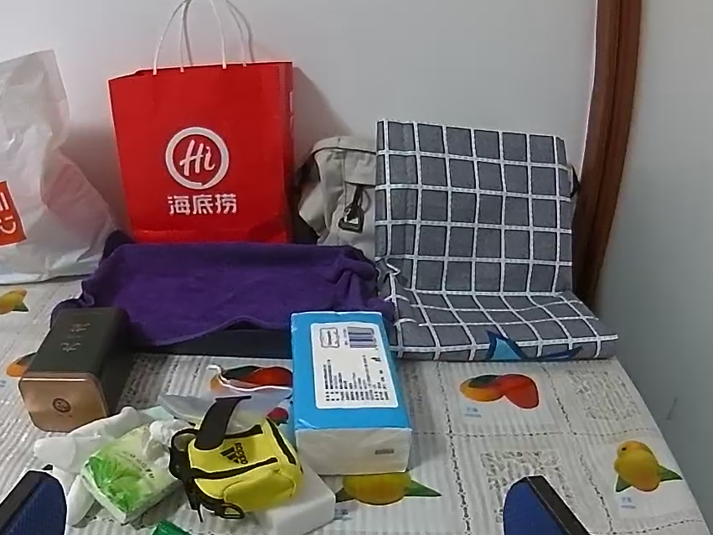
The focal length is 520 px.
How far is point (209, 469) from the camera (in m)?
0.35
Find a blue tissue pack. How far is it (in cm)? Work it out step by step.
Location: (347, 384)
Edges: (292, 396), (401, 390)
Size in the image = sqrt((401 - 292)^2 + (396 - 390)^2) = 109 px
True size: about 8.7 cm
Depth = focal length * true size / size in the image = 520 * 8.7 / 109 = 41.5 cm
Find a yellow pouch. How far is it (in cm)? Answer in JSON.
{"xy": [242, 459], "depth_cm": 36.4}
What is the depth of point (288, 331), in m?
0.51
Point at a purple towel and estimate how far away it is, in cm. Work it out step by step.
Location: (234, 279)
Edges: (81, 292), (379, 297)
Size in the image = sqrt((379 - 81)^2 + (297 - 292)^2) = 298 px
True size: about 35.9 cm
Depth = focal length * true size / size in the image = 520 * 35.9 / 298 = 62.6 cm
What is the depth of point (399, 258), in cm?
61.0
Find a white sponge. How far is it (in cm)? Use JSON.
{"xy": [301, 506], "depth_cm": 34.0}
